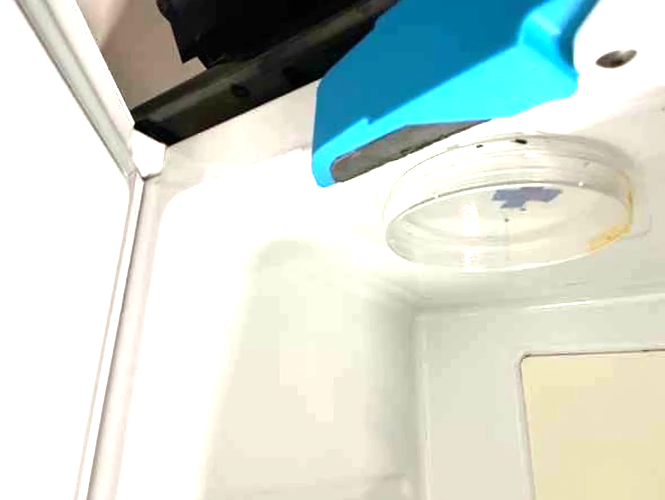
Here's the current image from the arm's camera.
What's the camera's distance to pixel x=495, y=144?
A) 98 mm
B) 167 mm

B

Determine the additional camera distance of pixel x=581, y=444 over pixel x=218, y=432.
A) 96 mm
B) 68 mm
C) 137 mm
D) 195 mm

A

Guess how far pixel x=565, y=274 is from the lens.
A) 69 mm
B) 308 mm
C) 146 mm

B

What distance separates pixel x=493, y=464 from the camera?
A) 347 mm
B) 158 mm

A

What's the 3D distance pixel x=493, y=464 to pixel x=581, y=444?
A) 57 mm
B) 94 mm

A

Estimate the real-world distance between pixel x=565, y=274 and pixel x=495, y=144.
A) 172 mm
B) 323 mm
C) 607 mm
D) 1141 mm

A

